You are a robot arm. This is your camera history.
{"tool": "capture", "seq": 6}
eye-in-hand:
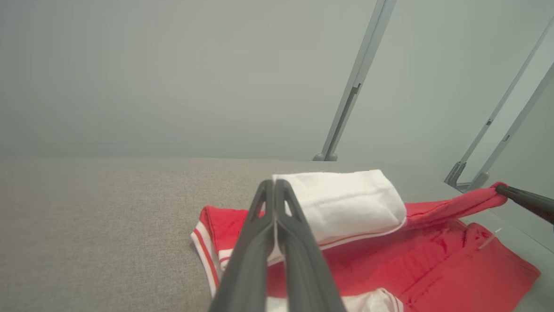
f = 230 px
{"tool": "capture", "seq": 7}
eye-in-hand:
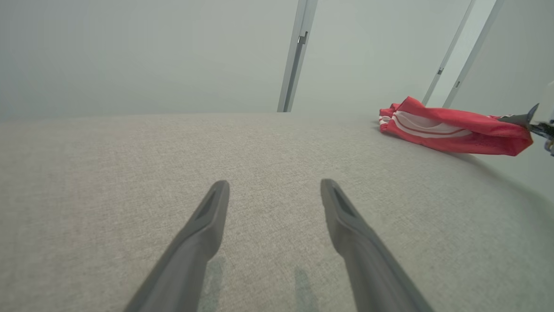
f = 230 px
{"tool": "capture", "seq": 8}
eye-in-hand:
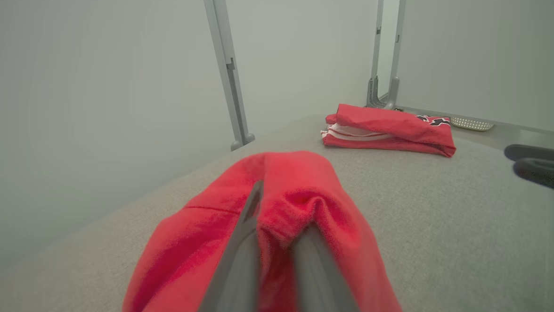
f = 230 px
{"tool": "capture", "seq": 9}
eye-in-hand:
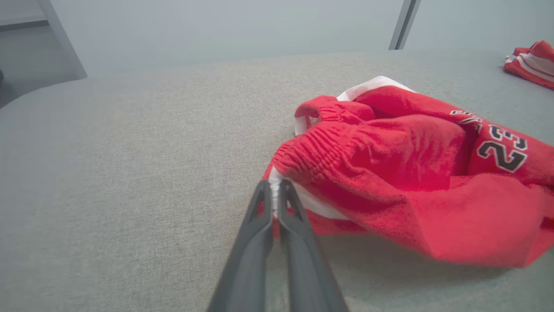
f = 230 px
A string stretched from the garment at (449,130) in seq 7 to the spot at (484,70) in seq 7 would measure 97.3 cm.
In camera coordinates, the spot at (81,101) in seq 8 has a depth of 49.3 cm.
